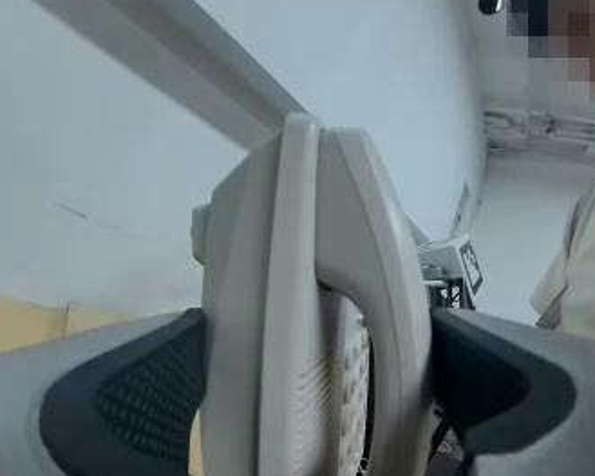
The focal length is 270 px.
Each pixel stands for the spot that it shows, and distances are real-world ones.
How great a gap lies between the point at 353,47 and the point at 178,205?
0.75 meters

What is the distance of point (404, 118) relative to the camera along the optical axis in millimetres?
1125

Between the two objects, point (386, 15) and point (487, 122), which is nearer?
point (386, 15)

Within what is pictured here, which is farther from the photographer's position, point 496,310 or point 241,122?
point 496,310

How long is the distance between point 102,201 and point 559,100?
331.8 cm

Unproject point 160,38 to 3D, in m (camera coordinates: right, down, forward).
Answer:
(-0.358, -0.470, 0.533)

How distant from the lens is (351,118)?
2.822 feet

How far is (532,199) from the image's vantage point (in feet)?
8.41

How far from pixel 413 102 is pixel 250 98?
84.8 cm

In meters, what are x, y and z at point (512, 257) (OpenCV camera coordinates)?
(2.397, 0.327, 2.583)

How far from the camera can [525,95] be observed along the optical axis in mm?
1830

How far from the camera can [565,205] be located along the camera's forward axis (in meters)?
2.30

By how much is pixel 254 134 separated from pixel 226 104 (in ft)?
0.45

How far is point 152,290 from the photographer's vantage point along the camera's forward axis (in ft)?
2.53

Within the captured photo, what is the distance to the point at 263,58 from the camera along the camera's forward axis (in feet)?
1.86

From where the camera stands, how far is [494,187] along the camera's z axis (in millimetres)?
2896

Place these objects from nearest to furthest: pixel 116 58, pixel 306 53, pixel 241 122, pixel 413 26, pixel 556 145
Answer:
1. pixel 116 58
2. pixel 306 53
3. pixel 241 122
4. pixel 413 26
5. pixel 556 145

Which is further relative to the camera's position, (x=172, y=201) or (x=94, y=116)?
(x=172, y=201)

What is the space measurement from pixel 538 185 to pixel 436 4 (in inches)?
107.39

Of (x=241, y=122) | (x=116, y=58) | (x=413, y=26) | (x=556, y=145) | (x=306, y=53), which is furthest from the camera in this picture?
(x=556, y=145)

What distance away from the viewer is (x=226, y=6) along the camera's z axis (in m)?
0.46

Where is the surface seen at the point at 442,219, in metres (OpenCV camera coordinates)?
(1.166, -0.115, 2.032)

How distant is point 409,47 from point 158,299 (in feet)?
4.62
